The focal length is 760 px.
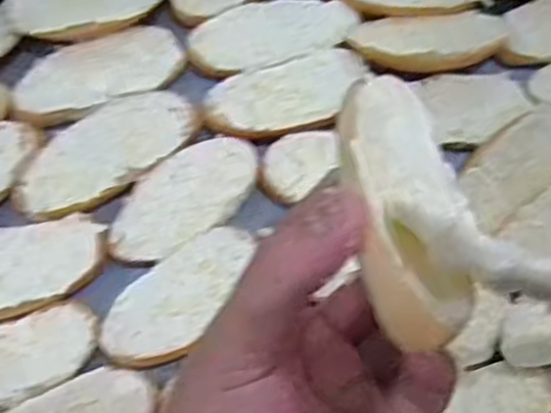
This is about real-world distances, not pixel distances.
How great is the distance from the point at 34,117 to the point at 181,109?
0.259ft

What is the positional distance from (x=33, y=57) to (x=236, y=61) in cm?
11.4

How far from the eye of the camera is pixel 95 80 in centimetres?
41.6

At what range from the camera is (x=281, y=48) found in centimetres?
42.0

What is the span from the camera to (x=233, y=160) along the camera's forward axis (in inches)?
15.82

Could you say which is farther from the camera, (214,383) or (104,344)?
(104,344)

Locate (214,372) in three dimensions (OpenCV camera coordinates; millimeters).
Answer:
(-16, 45, 210)

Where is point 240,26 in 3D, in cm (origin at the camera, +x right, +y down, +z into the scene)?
(-2.0, -10.1, 42.3)

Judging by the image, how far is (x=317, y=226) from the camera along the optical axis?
21.0 cm

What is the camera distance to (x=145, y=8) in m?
0.42

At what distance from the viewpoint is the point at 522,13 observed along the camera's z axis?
0.42 meters

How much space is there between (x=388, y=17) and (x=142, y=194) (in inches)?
6.52

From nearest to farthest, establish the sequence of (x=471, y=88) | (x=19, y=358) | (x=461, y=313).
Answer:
(x=461, y=313) → (x=19, y=358) → (x=471, y=88)

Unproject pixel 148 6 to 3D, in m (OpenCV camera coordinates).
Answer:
(-0.071, -0.112, 0.423)

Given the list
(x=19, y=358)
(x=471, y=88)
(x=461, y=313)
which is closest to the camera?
(x=461, y=313)

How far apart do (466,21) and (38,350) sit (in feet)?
0.93

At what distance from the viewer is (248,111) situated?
1.329 ft

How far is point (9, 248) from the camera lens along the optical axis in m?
0.39

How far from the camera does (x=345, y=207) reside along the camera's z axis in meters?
0.21

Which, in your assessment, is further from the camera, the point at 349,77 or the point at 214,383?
the point at 349,77

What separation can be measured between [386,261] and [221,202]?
201mm

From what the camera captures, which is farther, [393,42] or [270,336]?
[393,42]

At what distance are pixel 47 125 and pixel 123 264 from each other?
88mm
